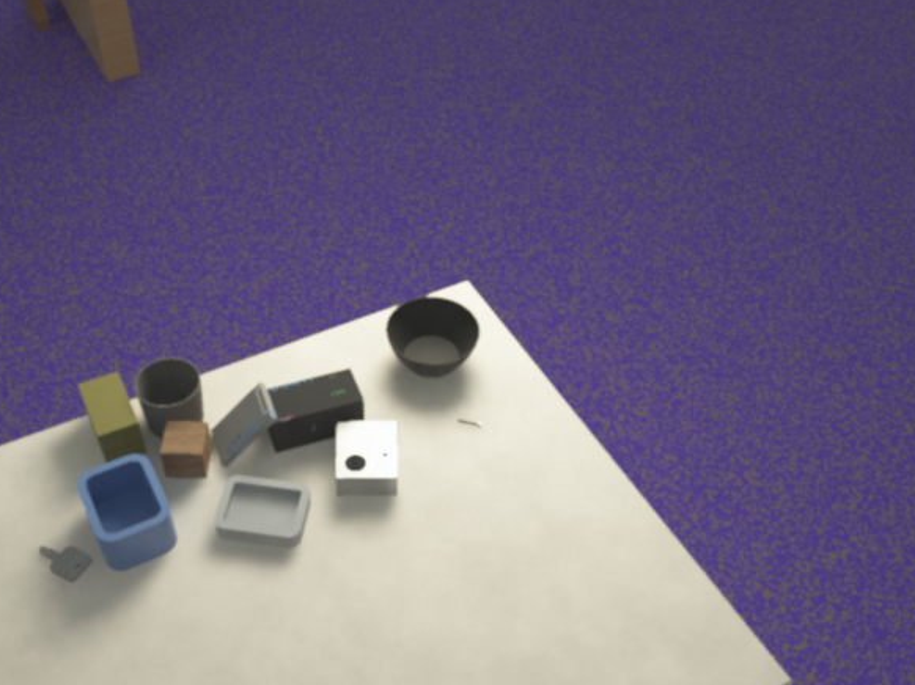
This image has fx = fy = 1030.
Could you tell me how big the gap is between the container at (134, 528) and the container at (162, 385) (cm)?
5.0 cm

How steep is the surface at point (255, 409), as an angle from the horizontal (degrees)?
44°

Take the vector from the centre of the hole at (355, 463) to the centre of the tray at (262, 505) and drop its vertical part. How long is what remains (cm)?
8.8 cm

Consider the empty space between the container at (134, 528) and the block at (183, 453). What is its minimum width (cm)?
1.4 cm

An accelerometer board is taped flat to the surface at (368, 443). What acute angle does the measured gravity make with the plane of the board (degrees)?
90°

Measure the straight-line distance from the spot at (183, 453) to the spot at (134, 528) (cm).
8.9 cm

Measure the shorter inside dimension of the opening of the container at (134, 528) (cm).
4.9 cm

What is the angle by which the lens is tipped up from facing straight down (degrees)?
44°

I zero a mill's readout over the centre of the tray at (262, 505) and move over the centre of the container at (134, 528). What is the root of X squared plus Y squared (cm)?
11.4 cm

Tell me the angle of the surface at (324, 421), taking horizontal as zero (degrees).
90°

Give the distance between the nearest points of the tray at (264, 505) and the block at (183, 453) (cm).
2.6 cm

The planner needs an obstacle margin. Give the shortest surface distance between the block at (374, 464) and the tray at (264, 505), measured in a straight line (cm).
2.4 cm

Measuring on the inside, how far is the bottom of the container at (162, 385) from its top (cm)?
4.9 cm

